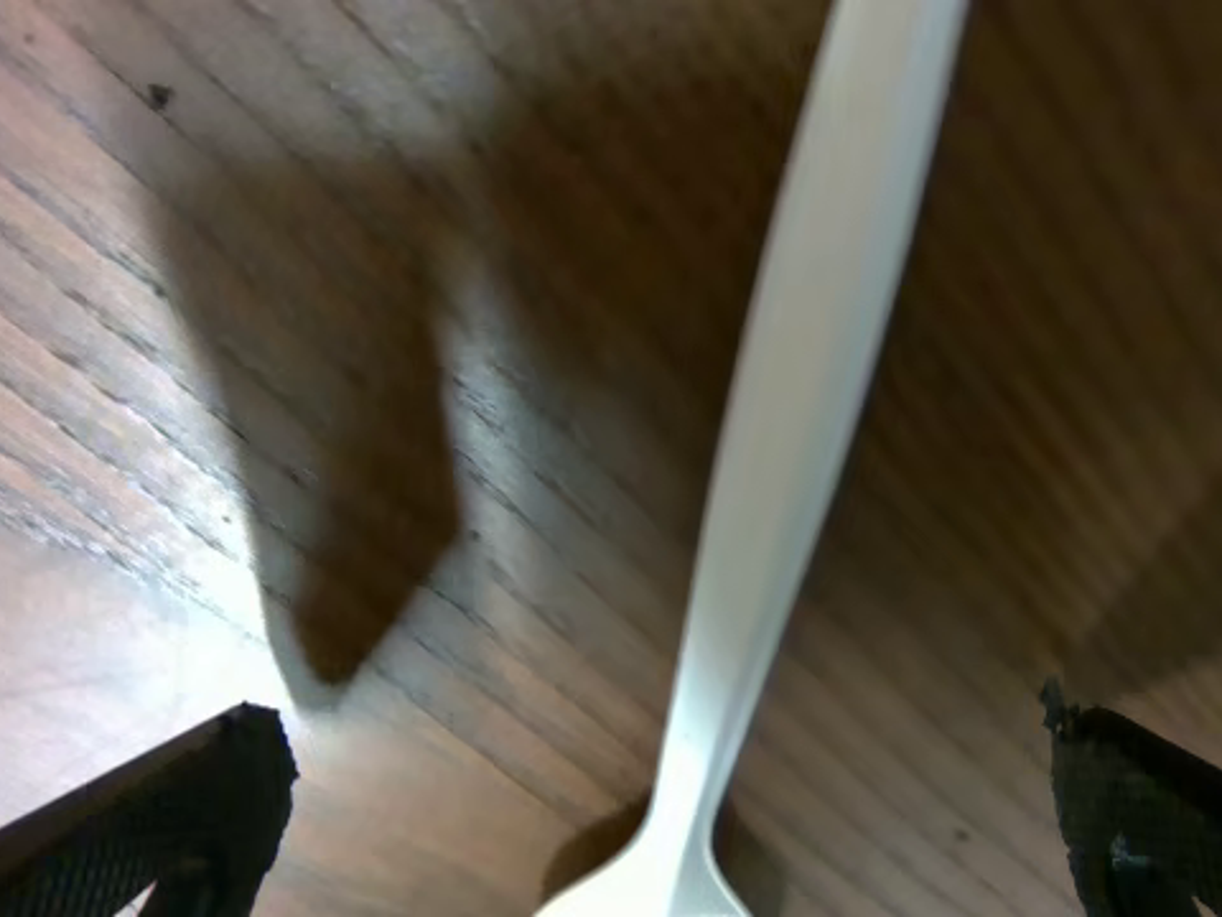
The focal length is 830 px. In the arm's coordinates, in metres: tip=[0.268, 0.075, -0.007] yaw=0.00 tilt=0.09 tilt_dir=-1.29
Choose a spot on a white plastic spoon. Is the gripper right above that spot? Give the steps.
White plastic spoon: at (856, 166)
Spot straight below the gripper: (656, 723)
Offset right in the picture ≈ 0.017 m
Offset up in the picture ≈ 0.064 m
Picture right, in the arm's axes = (cos(yaw), sin(yaw)) = (cos(0.00), sin(0.00)) = (1.000, 0.000)
Picture up, in the arm's axes = (-sin(yaw), cos(yaw)) = (0.000, 1.000)
Move = offset right * picture right + offset up * picture up = 0.017 * (1.000, 0.000) + 0.064 * (0.000, 1.000) = (0.017, 0.064) m
New position = tip + move = (0.268, 0.075) + (0.017, 0.064) = (0.285, 0.139) m
Length of the move = sqrt(0.017^2 + 0.064^2) = 0.066 m
Lined up (within 0.02 m)? 0.066 >= 0.02, so no
